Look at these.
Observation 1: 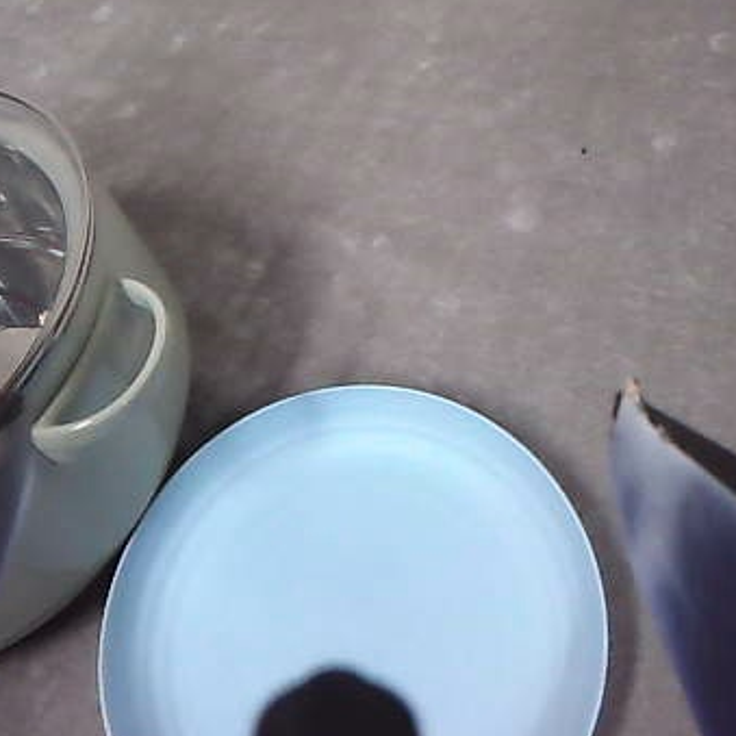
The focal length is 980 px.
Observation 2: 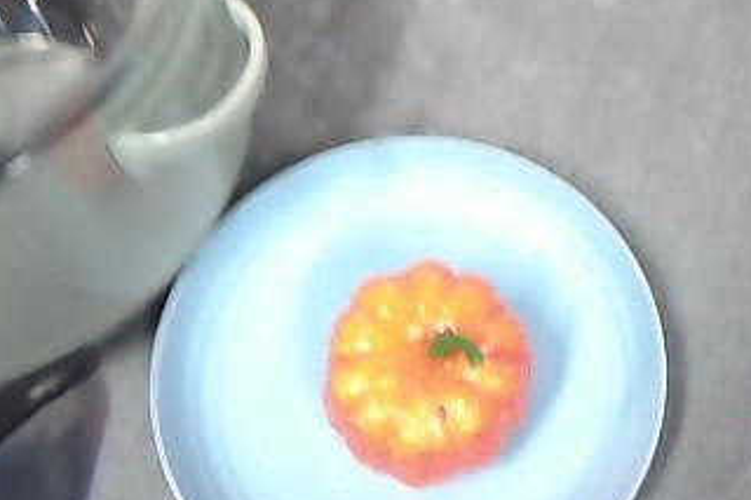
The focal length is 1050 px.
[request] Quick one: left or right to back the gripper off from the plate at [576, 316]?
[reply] Left.
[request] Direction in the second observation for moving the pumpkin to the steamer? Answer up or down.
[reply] Up.
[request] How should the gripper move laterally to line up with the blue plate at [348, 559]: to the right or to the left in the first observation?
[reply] Right.
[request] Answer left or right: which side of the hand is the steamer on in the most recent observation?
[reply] Left.
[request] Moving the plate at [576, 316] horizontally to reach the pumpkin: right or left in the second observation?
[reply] Left.
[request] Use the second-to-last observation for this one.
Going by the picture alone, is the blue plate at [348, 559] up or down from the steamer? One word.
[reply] Down.
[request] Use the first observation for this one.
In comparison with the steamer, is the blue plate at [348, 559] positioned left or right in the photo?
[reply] Right.
